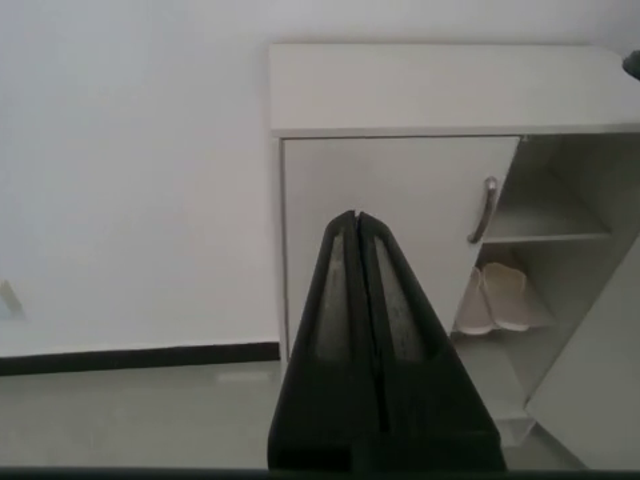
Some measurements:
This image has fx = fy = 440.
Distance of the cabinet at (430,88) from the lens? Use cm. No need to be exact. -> 48 cm
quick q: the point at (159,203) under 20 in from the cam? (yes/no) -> No
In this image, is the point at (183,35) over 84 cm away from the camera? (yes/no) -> No
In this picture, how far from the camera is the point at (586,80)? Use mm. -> 530 mm
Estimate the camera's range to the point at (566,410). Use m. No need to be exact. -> 0.77 m
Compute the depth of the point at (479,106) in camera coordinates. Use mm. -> 450 mm
